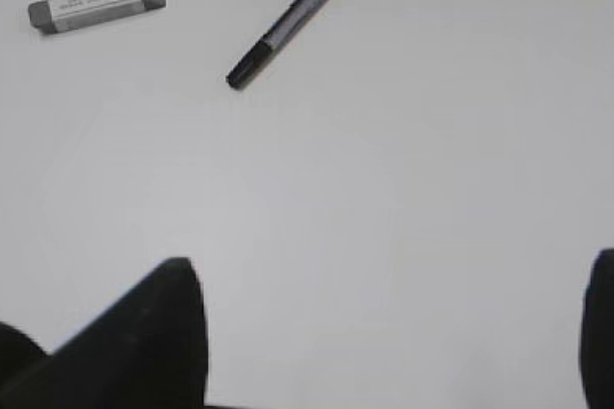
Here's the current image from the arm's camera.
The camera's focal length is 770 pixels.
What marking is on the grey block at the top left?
It has a pale band with small dark printing on it.
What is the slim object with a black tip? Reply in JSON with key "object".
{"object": "pen"}
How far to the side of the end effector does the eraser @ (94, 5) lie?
Just about 148 mm to the left.
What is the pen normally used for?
Writing or drawing
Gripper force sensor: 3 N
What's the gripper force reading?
3 N
